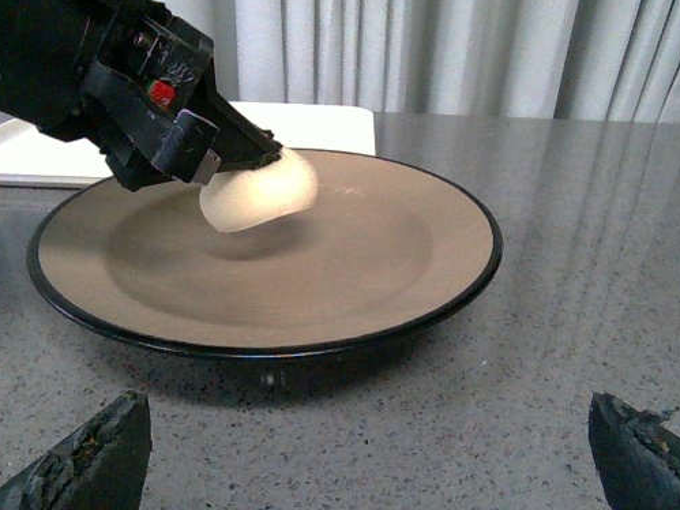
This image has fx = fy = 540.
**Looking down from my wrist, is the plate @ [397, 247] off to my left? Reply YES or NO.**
NO.

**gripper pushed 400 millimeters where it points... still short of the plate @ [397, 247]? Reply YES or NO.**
NO.

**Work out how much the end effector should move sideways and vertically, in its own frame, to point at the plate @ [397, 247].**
Right: 37 millimeters / down: 59 millimeters.

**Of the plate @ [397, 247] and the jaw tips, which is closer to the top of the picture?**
The plate @ [397, 247].

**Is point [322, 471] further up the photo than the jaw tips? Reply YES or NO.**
NO.

